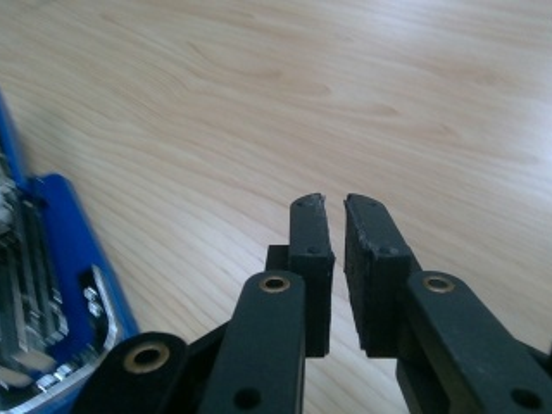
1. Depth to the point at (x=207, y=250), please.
7.6 inches
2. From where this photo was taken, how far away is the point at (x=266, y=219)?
7.8 inches
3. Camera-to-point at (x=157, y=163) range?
9.4 inches
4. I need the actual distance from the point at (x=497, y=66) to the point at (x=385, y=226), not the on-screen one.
9.0 inches
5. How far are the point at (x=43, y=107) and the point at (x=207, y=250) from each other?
7.7 inches
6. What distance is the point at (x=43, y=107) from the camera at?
11.5 inches
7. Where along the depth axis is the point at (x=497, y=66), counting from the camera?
9.6 inches
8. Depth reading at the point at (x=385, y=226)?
3.2 inches
